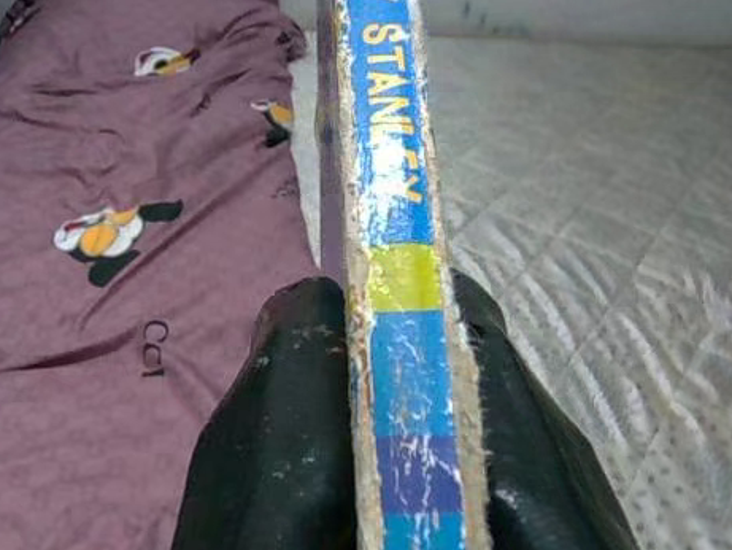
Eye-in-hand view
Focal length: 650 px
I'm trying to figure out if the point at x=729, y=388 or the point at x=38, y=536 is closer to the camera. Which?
point at x=38, y=536
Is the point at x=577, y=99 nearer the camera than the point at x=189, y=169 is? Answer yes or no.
no
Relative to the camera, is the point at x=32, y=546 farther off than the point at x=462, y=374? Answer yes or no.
yes
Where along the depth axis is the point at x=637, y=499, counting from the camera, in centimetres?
50.6
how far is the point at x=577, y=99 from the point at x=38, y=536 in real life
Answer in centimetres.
103.8
